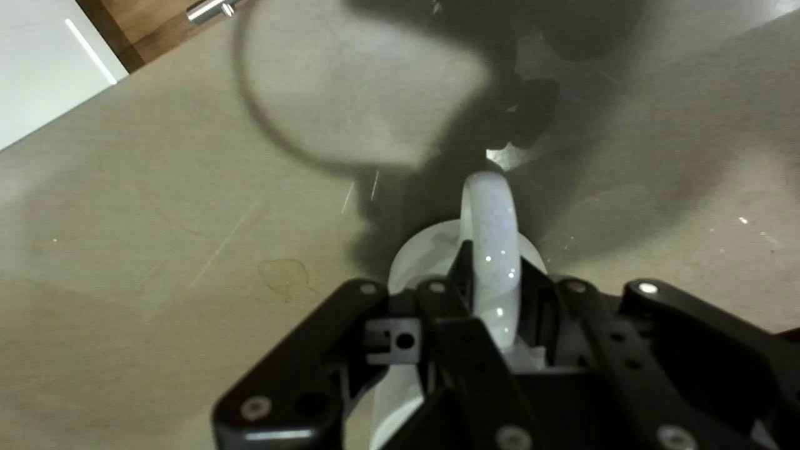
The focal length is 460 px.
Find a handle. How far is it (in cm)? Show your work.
Pixel: (487, 220)
Edges: (472, 263), (519, 260)
Apparent size = √((519 − 472)² + (263 − 260)²) = 47 px
True size ≈ 1.5 cm
Distance from the camera = focal length × true size ÷ apparent size = 460 × 1.5 ÷ 47 = 14.7 cm
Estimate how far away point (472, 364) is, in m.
0.086
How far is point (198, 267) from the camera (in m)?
0.250
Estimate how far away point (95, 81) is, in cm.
93.8
